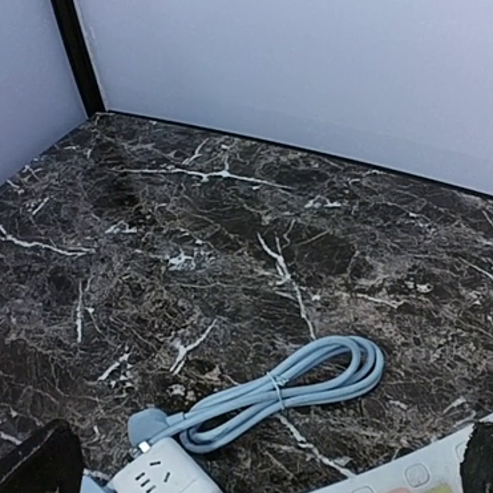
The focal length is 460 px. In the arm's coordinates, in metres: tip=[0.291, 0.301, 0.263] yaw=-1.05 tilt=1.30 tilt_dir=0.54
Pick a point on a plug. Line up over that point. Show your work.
Plug: at (161, 487)
Spot straight below the gripper: below the image
Gap right in the image ≈ -0.092 m
Gap up in the image ≈ 0.046 m
Image right, in the arm's axes = (cos(yaw), sin(yaw)) = (cos(-1.05), sin(-1.05)) = (0.498, -0.867)
Image up, in the arm's axes = (-sin(yaw), cos(yaw)) = (0.867, 0.498)
Move = gap right * image right + gap up * image up = -0.092 * (0.498, -0.867) + 0.046 * (0.867, 0.498) = (-0.006, 0.103) m
Goal = tip + move = (0.291, 0.301) + (-0.006, 0.103) = (0.285, 0.404) m
Length of the move = sqrt((-0.006)^2 + 0.103^2) = 0.103 m
Already lined up (within 0.02 m)? 0.103 >= 0.02, so no
